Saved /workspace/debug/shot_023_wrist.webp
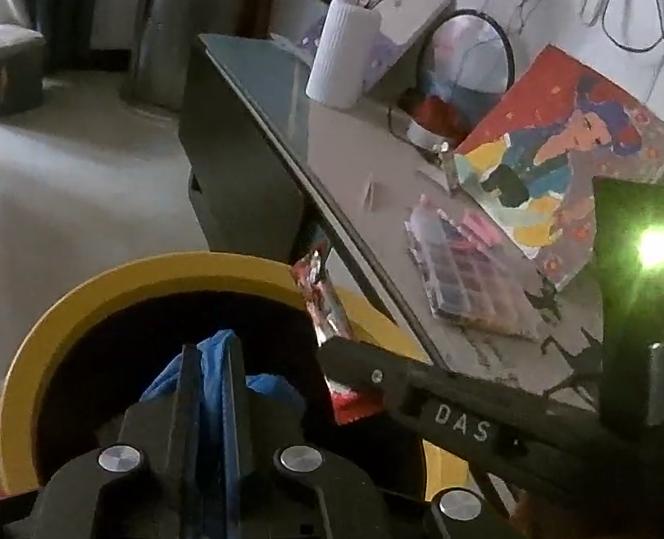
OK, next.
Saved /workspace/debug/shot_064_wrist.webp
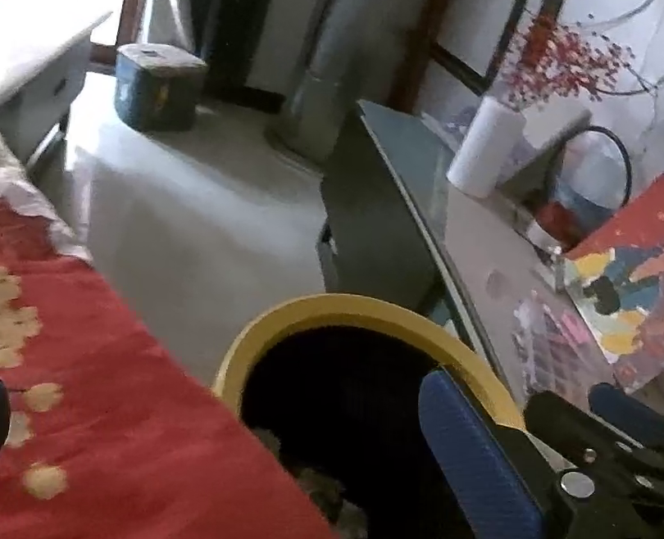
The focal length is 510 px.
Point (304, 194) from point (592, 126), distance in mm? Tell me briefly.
The distance separating point (304, 194) and point (592, 126) is roughly 952 millimetres.
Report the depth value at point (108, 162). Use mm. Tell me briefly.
The distance between the lens and point (108, 162) is 1369 millimetres.
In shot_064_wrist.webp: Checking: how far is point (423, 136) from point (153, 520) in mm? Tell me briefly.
Between point (423, 136) and point (153, 520), the distance is 1132 millimetres.
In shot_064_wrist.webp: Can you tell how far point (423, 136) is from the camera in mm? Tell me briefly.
Point (423, 136) sits 1183 millimetres from the camera.
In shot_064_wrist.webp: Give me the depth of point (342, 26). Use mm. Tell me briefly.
Point (342, 26) lies at roughly 1565 millimetres from the camera.
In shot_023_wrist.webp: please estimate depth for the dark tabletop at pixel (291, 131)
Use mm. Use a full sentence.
Measured from the camera, the dark tabletop at pixel (291, 131) is 759 millimetres away.
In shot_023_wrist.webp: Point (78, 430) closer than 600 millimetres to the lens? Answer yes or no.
Yes.
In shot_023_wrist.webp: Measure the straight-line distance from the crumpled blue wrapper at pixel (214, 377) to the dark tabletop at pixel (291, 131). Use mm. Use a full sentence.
From the crumpled blue wrapper at pixel (214, 377) to the dark tabletop at pixel (291, 131) it is 694 millimetres.
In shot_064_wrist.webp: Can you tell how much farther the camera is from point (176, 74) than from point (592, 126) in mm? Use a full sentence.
Along the depth axis, point (176, 74) lies beyond point (592, 126) by 550 millimetres.
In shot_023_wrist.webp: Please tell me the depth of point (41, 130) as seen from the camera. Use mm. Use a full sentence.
From where the picture was taken, point (41, 130) is about 1303 millimetres away.
